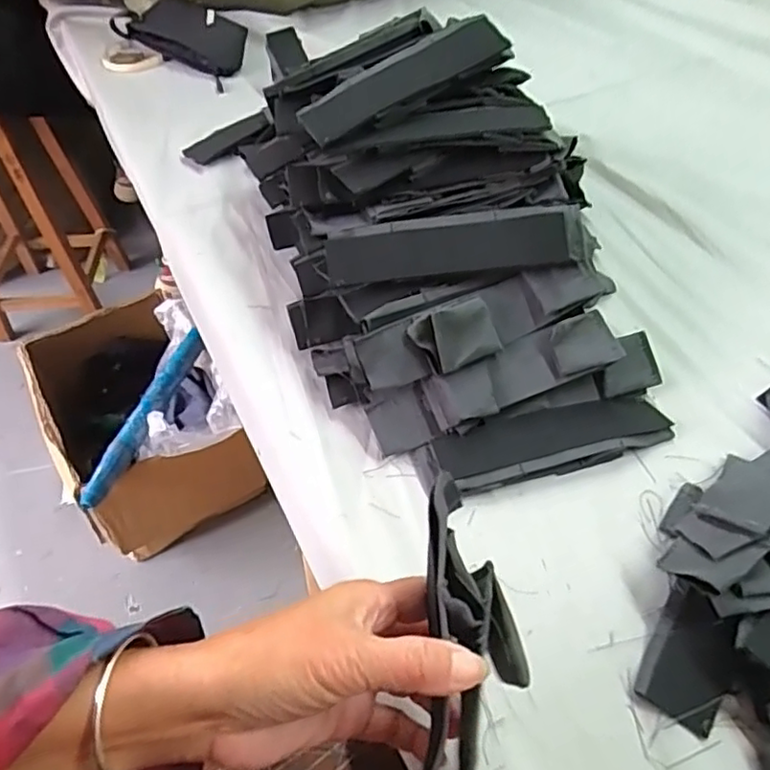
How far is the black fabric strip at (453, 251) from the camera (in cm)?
49.8
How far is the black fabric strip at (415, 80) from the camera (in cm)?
52.6
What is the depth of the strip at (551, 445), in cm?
47.9
